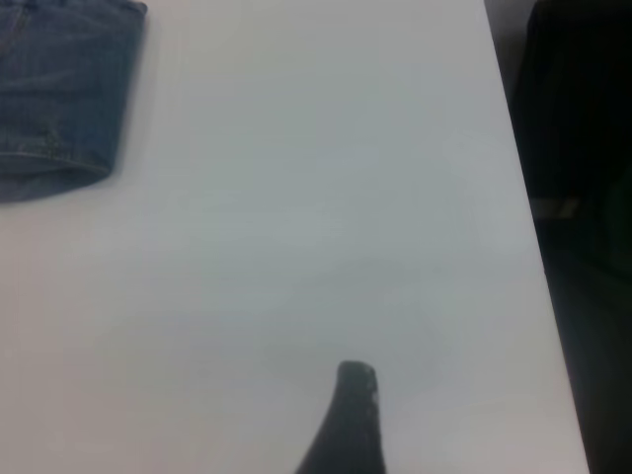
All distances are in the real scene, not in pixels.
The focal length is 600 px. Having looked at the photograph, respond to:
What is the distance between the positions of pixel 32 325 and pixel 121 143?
18.1cm

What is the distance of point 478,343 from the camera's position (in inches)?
17.58

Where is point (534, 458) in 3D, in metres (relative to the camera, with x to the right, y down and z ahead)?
(0.150, 0.145, 0.406)

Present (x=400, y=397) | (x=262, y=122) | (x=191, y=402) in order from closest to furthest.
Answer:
(x=400, y=397), (x=191, y=402), (x=262, y=122)

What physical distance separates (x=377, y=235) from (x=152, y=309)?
0.617 feet

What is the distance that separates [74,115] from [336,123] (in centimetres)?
23.1

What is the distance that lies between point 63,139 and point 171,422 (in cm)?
25.8

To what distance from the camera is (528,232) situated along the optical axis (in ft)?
1.624

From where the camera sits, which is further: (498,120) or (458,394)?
(498,120)

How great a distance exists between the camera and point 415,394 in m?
0.107

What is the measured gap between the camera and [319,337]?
17.68 inches

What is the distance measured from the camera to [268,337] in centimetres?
44.9

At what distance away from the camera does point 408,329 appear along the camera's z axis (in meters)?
0.452

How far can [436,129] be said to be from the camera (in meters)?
0.553

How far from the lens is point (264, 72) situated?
591 mm

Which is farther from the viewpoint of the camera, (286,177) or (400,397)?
(286,177)

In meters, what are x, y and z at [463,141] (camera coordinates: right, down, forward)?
(0.138, -0.091, 0.545)

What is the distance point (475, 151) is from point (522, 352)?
0.618 ft

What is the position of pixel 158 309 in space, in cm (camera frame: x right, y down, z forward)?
(-11.6, 5.1, 45.9)

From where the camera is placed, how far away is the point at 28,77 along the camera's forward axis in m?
0.543

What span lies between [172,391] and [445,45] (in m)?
0.426

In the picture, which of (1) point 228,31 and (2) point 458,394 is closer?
(2) point 458,394

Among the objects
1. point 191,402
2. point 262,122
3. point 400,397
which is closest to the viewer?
point 400,397
